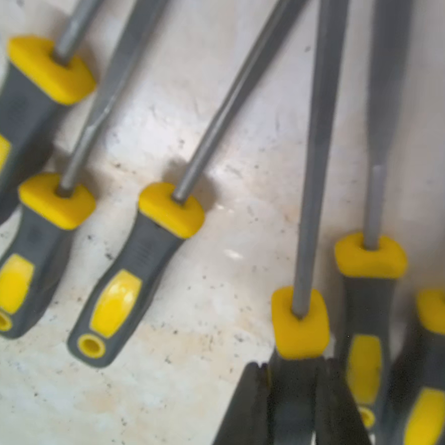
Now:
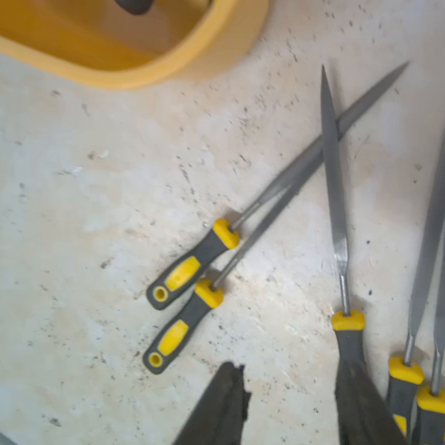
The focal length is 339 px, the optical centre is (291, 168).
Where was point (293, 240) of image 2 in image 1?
[208, 73]
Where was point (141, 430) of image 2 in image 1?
[40, 396]
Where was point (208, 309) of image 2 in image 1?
[62, 231]
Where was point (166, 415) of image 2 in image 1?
[67, 379]
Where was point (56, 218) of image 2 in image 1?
out of view
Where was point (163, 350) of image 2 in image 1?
[7, 303]
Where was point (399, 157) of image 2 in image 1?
out of view
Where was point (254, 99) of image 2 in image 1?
out of view
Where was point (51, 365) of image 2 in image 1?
out of view
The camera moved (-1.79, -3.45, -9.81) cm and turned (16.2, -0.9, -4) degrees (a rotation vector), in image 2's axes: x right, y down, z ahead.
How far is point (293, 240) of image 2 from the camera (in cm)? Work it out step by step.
Same point in image 1: (208, 73)
Lens distortion: small, but non-square pixels can throw off triangulation
Depth by eye ~ 17.9 cm
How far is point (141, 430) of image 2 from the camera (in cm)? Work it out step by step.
Same point in image 1: (40, 396)
Lens distortion: small, but non-square pixels can throw off triangulation
Depth by eye ~ 21.5 cm
